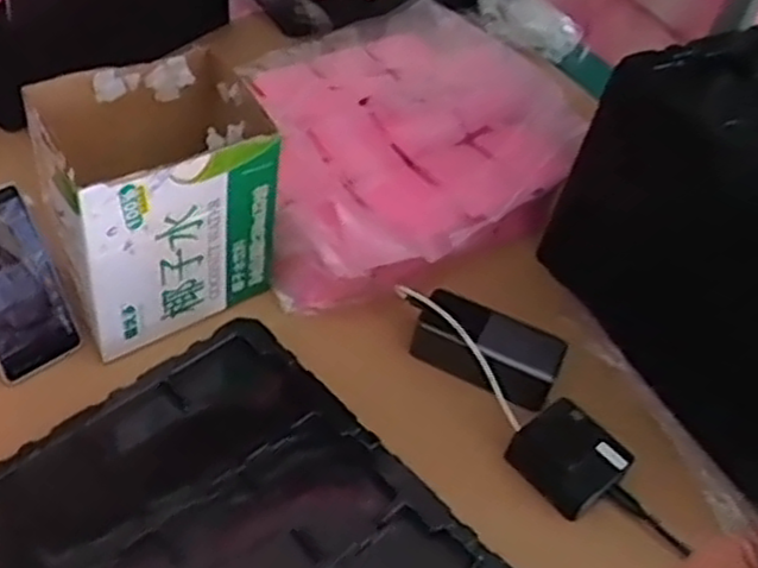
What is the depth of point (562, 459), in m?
0.695
